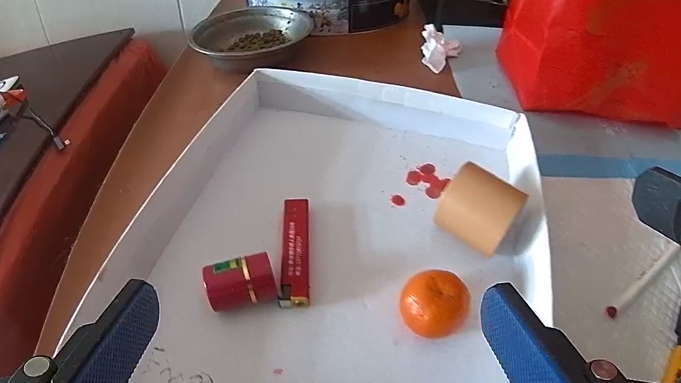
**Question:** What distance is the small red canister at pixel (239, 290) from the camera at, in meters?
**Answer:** 0.212 meters

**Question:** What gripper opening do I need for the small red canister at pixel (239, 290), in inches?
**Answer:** 1.1 inches

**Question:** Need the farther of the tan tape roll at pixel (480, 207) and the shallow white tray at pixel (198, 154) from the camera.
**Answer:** the shallow white tray

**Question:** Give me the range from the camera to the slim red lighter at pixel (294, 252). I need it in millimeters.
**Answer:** 244 millimeters

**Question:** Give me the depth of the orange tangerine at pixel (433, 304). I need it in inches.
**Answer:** 7.8 inches

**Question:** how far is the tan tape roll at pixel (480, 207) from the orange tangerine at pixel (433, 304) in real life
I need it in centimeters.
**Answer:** 7.0 centimeters

